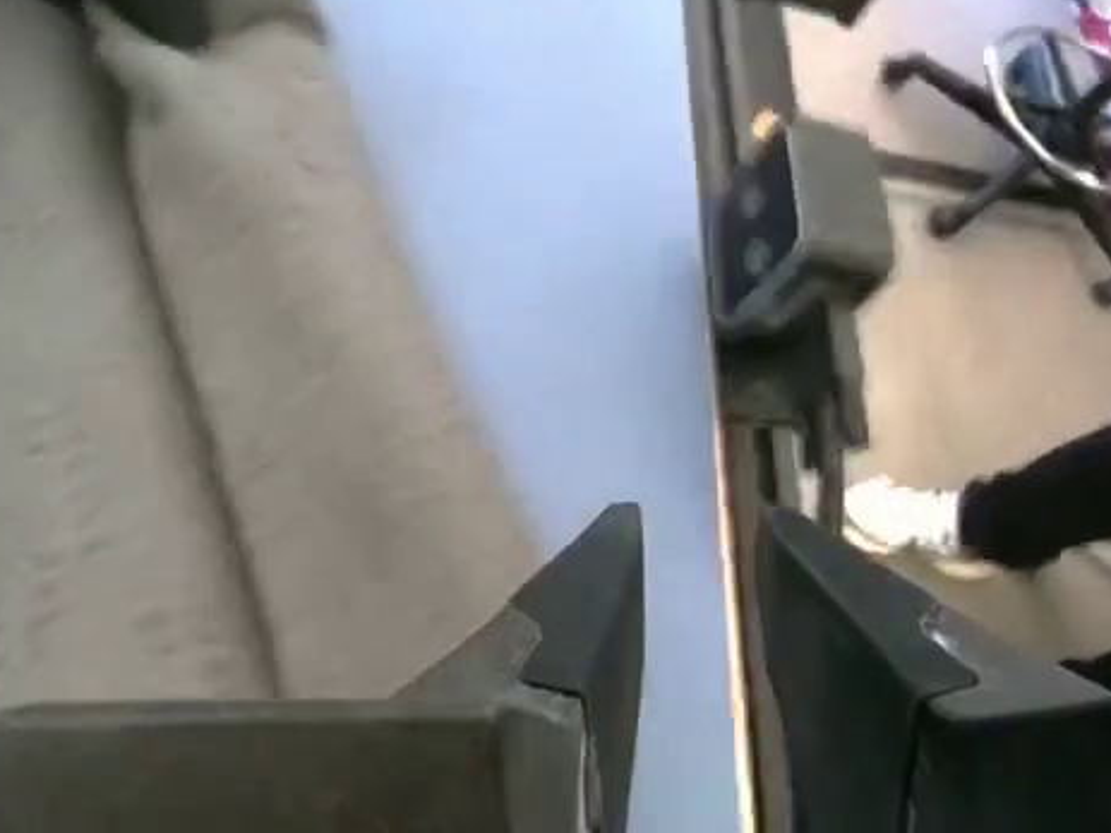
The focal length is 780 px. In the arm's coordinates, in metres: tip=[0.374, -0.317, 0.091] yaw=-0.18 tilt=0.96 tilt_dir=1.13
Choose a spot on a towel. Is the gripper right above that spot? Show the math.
Towel: pixel (92, 380)
Going straight down, the gripper lands at: (554, 669)
Gap right in the picture ≈ -0.104 m
Gap up in the picture ≈ 0.048 m
Picture right, in the arm's axes = (cos(yaw), sin(yaw)) = (cos(-0.18), sin(-0.18)) = (0.984, -0.179)
Picture up, in the arm's axes = (-sin(yaw), cos(yaw)) = (0.179, 0.984)
Move = gap right · picture right + gap up · picture up = -0.104 · (0.984, -0.179) + 0.048 · (0.179, 0.984) = (-0.094, 0.066) m
Target = tip + move = (0.374, -0.317) + (-0.094, 0.066) = (0.280, -0.251) m
Length of the move = √((-0.094)² + 0.066²) = 0.115 m
Lined up (within 0.02 m)? 0.115 ≥ 0.02, so no
